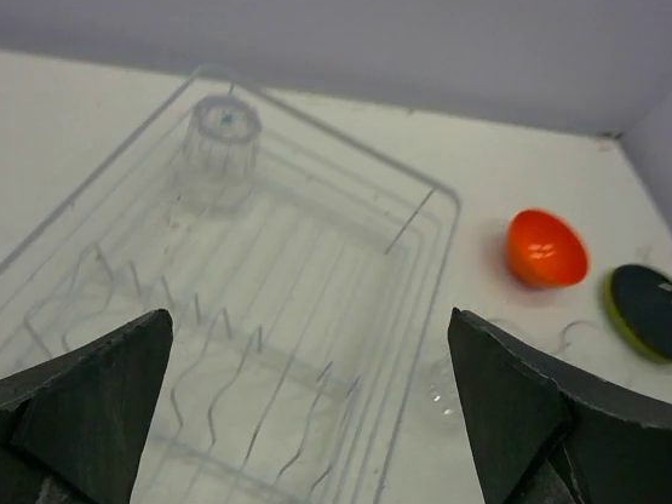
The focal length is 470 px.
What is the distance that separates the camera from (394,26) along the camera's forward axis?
0.647 meters

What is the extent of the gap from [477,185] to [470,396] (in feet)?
1.996

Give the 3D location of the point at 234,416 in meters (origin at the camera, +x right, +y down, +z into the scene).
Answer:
(-0.092, 0.148, 0.419)

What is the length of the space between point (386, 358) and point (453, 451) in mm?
113

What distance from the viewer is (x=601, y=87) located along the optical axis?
0.816m

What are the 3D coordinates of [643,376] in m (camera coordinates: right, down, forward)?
(0.394, 0.159, 0.596)

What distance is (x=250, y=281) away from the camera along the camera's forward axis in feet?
1.635

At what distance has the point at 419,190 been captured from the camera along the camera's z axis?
652 millimetres

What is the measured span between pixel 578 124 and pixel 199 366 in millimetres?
812

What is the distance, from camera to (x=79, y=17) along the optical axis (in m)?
0.565

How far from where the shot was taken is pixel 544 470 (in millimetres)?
86

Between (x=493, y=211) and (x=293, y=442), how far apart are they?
43.2 centimetres

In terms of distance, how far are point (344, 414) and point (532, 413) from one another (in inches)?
15.08

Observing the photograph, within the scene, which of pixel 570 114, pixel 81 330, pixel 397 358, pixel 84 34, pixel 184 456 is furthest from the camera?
pixel 570 114

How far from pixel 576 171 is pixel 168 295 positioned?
68.4 cm

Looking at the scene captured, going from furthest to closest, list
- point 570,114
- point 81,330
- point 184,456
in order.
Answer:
point 570,114 → point 81,330 → point 184,456

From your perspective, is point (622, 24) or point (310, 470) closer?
point (310, 470)

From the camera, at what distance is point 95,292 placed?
17.38 inches

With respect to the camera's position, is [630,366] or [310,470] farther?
[630,366]

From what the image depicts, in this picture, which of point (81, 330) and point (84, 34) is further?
point (84, 34)

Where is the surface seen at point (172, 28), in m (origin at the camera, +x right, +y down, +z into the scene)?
(-0.205, -0.280, 0.596)

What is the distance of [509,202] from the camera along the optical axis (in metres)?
0.696

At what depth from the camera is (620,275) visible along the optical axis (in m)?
0.652
